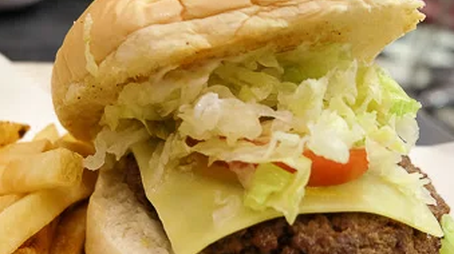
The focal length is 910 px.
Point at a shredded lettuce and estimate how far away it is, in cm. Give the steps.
Location: (271, 119)
Edge pixels: (105, 114), (415, 124)
Apparent size = sqrt((415 - 105)^2 + (124 - 114)^2) = 310 px
Real size: about 9.4 cm
Depth = focal length * real size / apparent size = 910 * 9.4 / 310 = 27.6 cm
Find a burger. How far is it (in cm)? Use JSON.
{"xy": [257, 165], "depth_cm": 26.3}
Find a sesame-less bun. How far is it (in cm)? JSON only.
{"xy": [221, 22], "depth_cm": 25.4}
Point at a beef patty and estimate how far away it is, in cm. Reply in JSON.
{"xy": [331, 245], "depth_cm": 25.7}
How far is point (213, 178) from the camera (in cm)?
27.6
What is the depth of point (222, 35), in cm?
25.4
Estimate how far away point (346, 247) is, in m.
0.26
